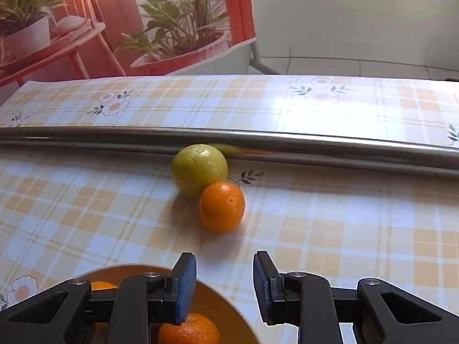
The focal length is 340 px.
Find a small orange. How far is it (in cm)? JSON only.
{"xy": [222, 206], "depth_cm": 24.4}
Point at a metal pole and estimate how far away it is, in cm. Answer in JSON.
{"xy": [285, 146], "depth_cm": 28.2}
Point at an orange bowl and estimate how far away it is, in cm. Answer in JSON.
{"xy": [234, 311], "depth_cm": 18.9}
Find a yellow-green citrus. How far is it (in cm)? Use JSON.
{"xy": [200, 169], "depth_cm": 26.7}
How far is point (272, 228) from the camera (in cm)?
25.7
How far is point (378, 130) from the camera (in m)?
0.305
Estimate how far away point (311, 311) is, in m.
0.076
